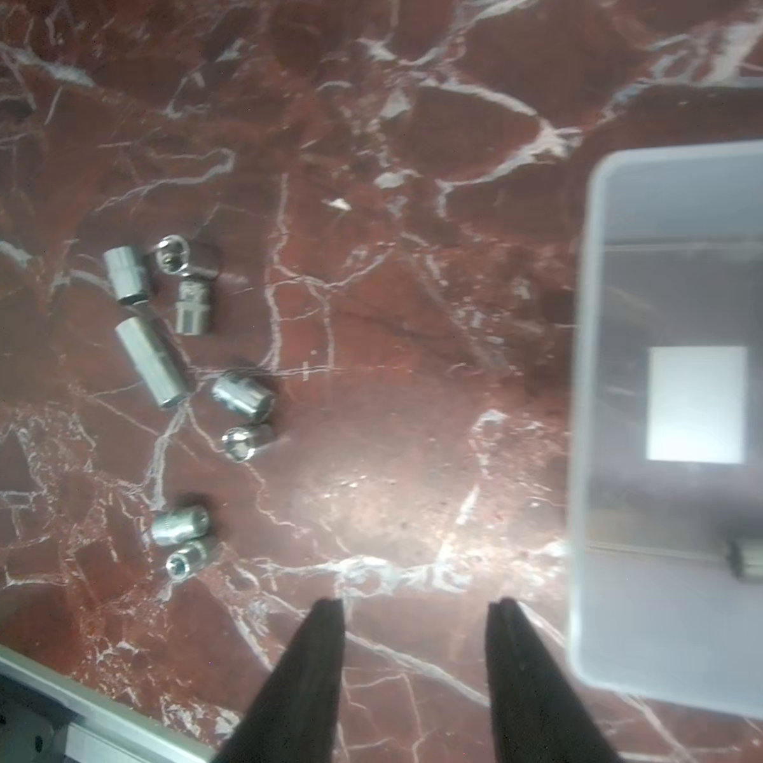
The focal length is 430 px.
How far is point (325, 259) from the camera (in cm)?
21.6
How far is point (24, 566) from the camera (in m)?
0.28
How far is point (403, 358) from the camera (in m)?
0.21
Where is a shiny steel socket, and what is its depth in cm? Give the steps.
Pixel: (157, 369)
Edge pixels: (127, 319), (177, 403)
Apparent span = √((177 − 127)² + (403 − 319)²) = 98 px
Real span ≈ 5.0 cm
Distance = focal length × real span ÷ apparent span = 430 × 5.0 ÷ 98 = 21.9 cm
